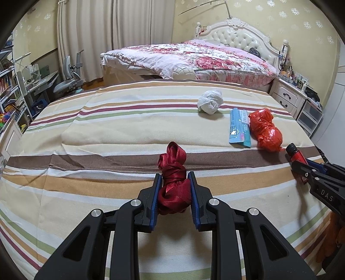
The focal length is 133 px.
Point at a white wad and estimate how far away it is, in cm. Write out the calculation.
Location: (210, 101)
Edges: (202, 94), (218, 109)
Size in the image = √((218 - 202)² + (109 - 94)²) = 22 px
Actual size ≈ 3.7 cm
Depth = focal length × actual size / size in the image = 133 × 3.7 / 22 = 22.4 cm
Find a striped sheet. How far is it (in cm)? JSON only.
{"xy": [108, 133], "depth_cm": 18.3}
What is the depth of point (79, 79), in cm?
139.7
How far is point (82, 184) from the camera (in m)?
0.124
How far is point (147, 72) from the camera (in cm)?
57.5
